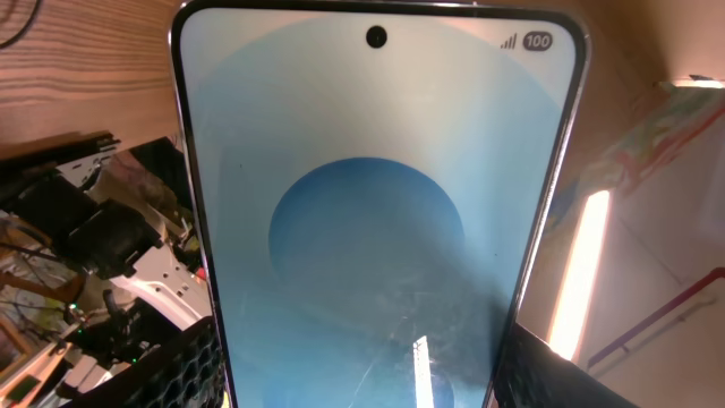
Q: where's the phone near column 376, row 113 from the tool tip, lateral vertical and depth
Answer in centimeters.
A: 0.3 cm to the right, 5.7 cm up and 0.3 cm back, gripper frame.
